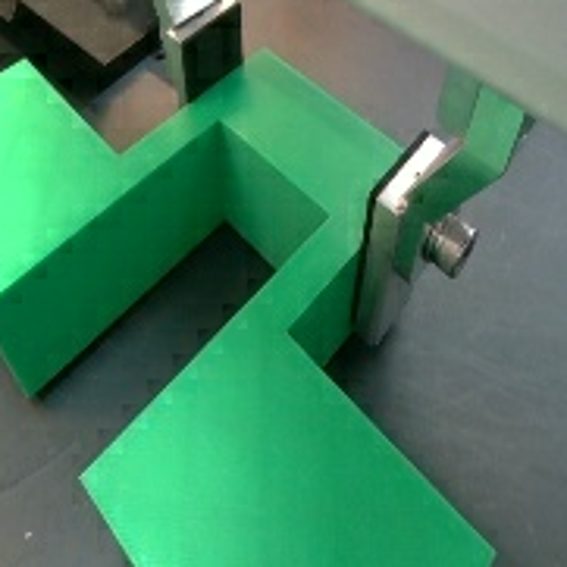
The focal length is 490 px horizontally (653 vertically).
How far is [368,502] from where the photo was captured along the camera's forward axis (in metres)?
0.098

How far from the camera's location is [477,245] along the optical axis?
0.535 ft

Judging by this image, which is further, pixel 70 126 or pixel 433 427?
pixel 70 126

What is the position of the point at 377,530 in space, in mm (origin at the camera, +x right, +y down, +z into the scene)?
(19, 37, 96)

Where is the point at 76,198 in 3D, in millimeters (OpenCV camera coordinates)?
(-59, -18, 139)

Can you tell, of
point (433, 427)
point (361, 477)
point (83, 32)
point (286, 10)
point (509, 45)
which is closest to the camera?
point (509, 45)

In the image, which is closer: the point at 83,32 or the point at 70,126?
the point at 70,126

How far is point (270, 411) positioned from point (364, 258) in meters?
0.045

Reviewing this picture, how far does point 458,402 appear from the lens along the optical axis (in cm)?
13.4

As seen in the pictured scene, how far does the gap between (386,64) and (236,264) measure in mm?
103

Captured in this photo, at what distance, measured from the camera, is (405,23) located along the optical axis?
0.076 metres

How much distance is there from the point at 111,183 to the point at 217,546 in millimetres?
87

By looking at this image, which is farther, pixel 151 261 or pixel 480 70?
pixel 151 261

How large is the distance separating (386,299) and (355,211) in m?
0.020

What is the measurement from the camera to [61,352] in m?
0.134

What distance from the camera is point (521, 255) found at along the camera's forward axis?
161 mm

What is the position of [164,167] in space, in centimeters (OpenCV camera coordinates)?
(-3.6, -2.6, 14.9)

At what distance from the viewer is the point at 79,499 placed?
0.118 meters

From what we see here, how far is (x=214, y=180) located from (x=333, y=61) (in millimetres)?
76

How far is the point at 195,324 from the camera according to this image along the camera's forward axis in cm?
14.5

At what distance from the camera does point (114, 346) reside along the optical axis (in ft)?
0.461

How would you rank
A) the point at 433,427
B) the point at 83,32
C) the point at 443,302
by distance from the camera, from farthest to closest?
the point at 83,32 > the point at 443,302 > the point at 433,427
